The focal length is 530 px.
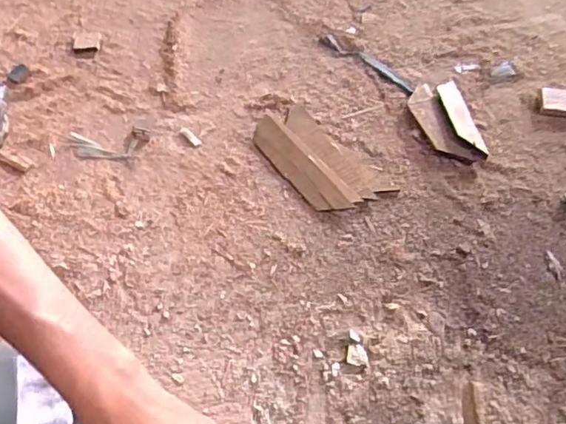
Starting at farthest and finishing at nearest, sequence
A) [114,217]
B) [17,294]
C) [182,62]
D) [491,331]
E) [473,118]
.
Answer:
[182,62] → [473,118] → [114,217] → [491,331] → [17,294]

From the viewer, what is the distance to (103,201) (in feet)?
2.05

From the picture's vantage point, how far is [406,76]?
2.351 feet

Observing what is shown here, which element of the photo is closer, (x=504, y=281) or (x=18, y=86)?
(x=504, y=281)

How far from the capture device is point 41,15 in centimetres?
81.2

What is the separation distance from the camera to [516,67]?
71.9 centimetres

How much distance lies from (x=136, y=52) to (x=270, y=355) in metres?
0.48

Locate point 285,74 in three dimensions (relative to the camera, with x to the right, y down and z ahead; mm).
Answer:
(4, -189, 730)

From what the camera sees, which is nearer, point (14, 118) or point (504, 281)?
point (504, 281)

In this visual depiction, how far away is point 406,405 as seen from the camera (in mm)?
491

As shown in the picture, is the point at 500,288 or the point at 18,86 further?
the point at 18,86

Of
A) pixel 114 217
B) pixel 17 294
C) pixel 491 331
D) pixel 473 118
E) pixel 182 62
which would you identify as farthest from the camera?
pixel 182 62

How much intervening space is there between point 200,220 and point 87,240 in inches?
4.93

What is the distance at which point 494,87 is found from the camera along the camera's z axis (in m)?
0.70

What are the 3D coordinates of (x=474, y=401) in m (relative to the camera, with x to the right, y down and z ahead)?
(0.151, 0.150, 0.420)

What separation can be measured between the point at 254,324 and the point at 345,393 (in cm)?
11.1

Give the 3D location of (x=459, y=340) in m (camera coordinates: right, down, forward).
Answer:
(0.173, 0.126, 0.522)

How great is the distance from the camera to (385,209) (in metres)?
0.60

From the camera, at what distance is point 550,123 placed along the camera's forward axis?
2.191ft

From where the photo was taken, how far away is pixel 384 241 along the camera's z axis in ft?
1.92

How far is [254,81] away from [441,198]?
296mm

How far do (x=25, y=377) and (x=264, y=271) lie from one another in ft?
0.80

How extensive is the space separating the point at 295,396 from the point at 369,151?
11.99 inches
